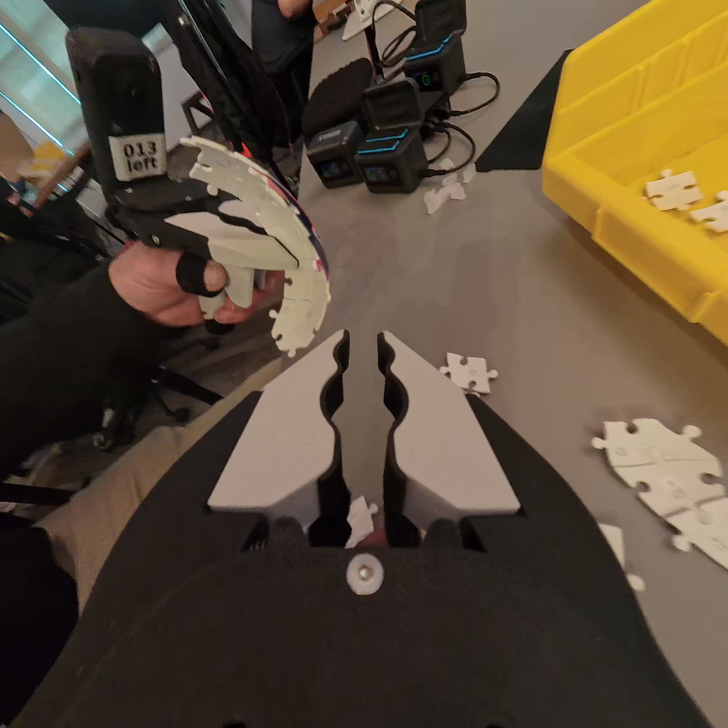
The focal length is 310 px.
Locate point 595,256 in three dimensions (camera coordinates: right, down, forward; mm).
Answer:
(168, -78, 222)

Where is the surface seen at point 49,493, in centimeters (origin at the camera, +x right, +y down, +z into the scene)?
(-140.9, 58.1, 137.0)

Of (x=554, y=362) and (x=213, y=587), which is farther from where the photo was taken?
(x=554, y=362)

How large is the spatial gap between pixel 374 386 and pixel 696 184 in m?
0.26

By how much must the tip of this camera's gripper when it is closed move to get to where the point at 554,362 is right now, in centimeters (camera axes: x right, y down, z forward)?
(12.4, 1.4, 4.8)

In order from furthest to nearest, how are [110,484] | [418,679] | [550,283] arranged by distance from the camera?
1. [110,484]
2. [550,283]
3. [418,679]

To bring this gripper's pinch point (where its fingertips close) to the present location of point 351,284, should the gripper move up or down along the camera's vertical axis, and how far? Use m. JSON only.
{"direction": "up", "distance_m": 0.072}

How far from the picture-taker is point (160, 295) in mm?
258

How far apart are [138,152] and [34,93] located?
19.458ft

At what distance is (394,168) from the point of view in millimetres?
351

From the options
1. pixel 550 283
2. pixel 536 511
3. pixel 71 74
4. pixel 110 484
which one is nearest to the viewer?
pixel 536 511

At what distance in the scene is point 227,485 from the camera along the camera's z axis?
67 millimetres

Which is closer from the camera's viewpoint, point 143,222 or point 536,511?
point 536,511

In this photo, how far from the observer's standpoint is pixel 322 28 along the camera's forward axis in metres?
0.93

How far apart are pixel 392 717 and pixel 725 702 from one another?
0.18m

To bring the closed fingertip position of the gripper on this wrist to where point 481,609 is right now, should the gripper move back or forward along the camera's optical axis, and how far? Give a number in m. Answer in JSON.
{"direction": "back", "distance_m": 0.107}

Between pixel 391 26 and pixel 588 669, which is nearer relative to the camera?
pixel 588 669

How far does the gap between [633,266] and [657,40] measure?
12.8 cm

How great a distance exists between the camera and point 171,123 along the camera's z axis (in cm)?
343.5

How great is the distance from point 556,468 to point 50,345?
1.390 feet

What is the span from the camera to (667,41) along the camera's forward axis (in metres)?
0.17

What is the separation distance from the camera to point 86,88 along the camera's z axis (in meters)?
0.18

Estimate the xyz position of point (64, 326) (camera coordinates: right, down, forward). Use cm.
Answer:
(-27.6, -3.4, 28.2)

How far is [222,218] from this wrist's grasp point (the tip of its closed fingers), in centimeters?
15.5

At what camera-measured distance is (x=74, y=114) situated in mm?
3603

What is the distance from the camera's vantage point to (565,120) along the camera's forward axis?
0.644 ft

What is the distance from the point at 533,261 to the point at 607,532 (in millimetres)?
190
